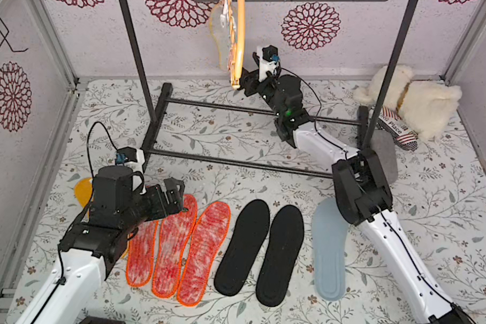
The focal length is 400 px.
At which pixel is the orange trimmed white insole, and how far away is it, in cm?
(207, 235), 91.4 cm
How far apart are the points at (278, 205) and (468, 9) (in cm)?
75.1
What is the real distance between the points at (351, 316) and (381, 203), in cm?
24.7
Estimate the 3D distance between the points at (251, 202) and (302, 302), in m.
0.249
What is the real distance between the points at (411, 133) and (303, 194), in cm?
34.4
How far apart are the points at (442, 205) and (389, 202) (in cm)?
28.6
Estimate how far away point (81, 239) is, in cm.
59.2
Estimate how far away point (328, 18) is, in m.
1.129
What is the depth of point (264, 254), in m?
0.887
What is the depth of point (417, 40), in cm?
118.8
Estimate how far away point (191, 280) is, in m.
0.852
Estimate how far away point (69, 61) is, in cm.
122.1
